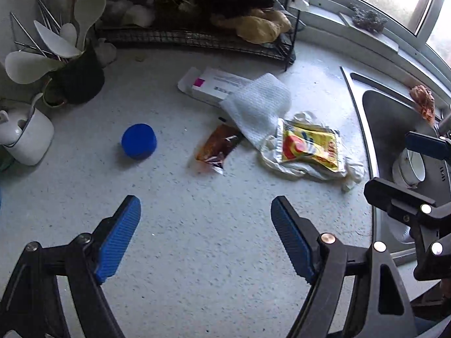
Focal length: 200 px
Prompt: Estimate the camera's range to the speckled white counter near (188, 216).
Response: 20.9 centimetres

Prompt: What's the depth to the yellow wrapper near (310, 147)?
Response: 23.0 centimetres

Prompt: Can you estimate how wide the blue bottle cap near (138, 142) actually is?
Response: 4.6 centimetres

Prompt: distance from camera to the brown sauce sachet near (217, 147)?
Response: 24.1 centimetres

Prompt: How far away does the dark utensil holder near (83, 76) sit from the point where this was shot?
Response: 25.9 centimetres

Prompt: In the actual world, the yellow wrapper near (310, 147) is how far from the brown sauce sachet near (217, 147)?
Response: 12.1 centimetres

